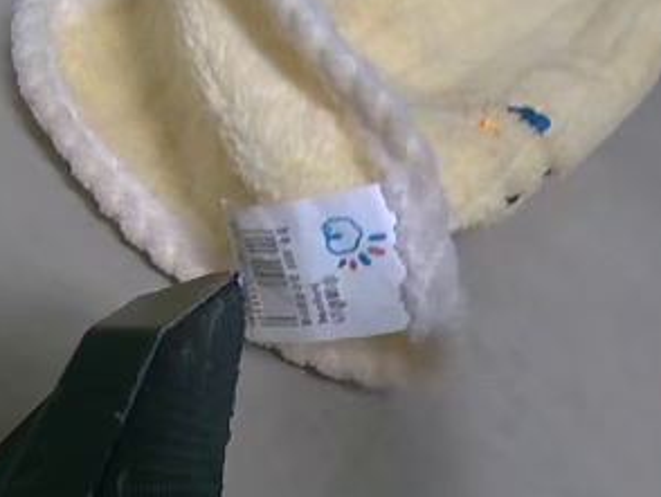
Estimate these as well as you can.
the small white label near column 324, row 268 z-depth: 14.1 centimetres.
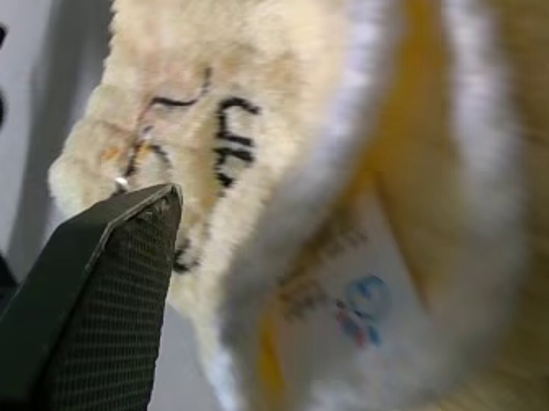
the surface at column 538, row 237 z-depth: 7.9 centimetres.
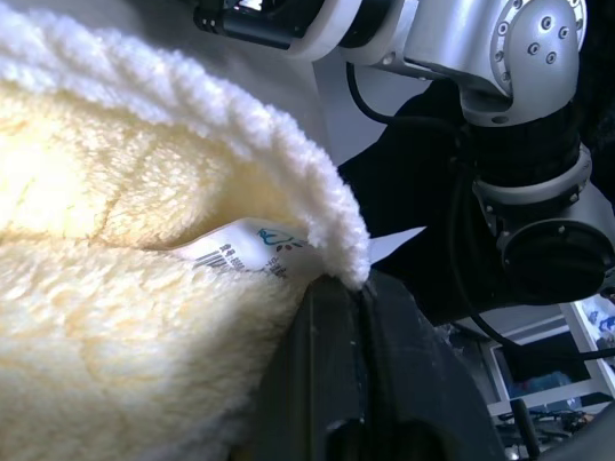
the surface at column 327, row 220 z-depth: 7.6 centimetres.
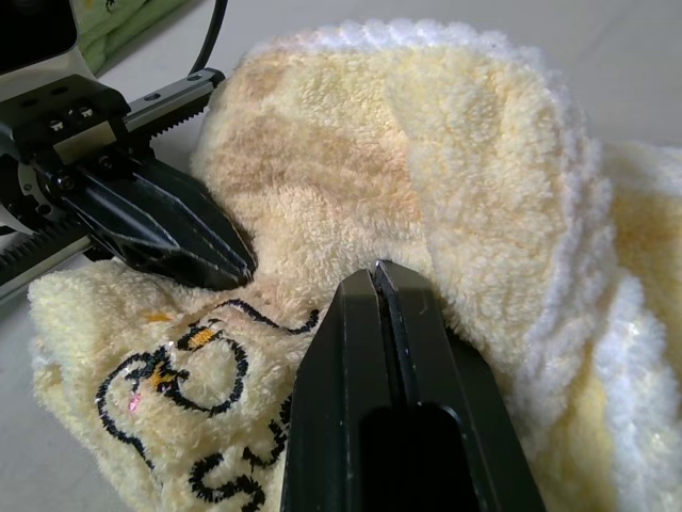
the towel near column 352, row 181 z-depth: 9.9 centimetres.
